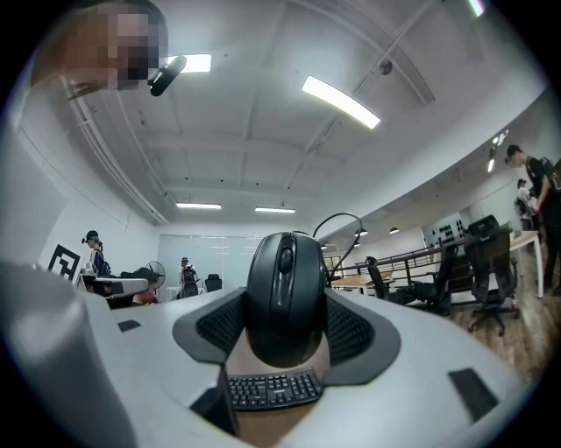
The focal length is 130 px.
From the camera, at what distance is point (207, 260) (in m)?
3.742

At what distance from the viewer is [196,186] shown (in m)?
3.349

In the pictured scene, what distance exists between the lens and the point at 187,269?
2.472 m

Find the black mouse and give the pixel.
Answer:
[285, 293]

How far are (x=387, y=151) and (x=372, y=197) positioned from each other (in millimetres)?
1065

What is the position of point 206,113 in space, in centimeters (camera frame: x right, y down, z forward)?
(-141.5, -203.8, 177.6)

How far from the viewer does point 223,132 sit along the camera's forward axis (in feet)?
7.399

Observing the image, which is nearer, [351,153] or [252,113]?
[252,113]

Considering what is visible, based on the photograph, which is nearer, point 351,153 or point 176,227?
point 351,153

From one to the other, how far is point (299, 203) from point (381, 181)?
9.863 ft

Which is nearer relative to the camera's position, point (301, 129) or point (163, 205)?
point (301, 129)

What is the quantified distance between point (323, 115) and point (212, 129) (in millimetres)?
2188

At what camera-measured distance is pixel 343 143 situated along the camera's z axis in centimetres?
269.2

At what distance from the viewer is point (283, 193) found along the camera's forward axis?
424.1 centimetres

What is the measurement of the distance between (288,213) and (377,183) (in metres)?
3.402

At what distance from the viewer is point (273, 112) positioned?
199.1 centimetres

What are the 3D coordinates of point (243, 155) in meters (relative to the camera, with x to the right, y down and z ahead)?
(-0.967, -1.650, 2.846)

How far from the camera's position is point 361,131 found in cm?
233.9
